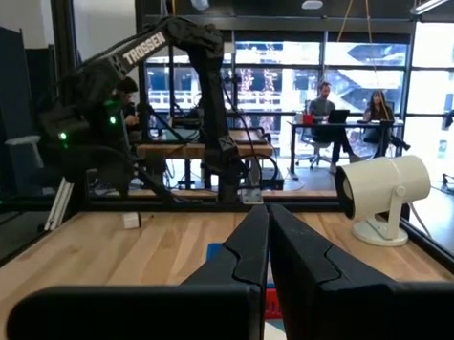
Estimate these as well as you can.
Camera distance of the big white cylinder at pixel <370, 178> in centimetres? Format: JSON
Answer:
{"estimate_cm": 57.0}
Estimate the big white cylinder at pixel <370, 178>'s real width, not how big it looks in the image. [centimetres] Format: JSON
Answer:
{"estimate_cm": 9.4}
